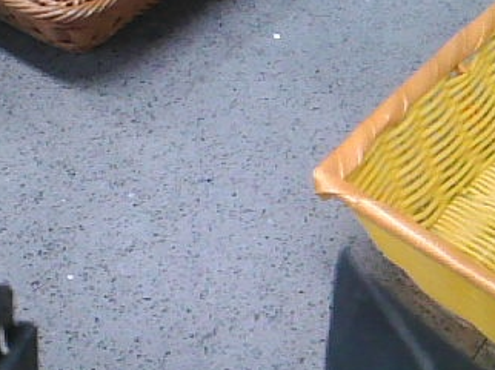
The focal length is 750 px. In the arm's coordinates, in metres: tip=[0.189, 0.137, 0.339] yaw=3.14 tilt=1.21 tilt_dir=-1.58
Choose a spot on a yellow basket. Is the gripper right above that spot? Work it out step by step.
Yellow basket: at (486, 177)
Going straight down, the gripper lands: below the picture
Error right in the picture ≈ 0.174 m
Error up in the picture ≈ 0.232 m
Picture right, in the arm's axes = (cos(yaw), sin(yaw)) = (cos(3.14), sin(3.14)) = (-1.000, 0.002)
Picture up, in the arm's axes = (-sin(yaw), cos(yaw)) = (-0.002, -1.000)
Move = error right × picture right + error up × picture up = 0.174 × (-1.000, 0.002) + 0.232 × (-0.002, -1.000) = (-0.174, -0.232) m
Target = tip + move = (0.189, 0.137) + (-0.174, -0.232) = (0.015, -0.095) m
Distance to move = √((-0.174)² + (-0.232)²) = 0.290 m
Lined up (within 0.02 m)? 0.290 ≥ 0.02, so no
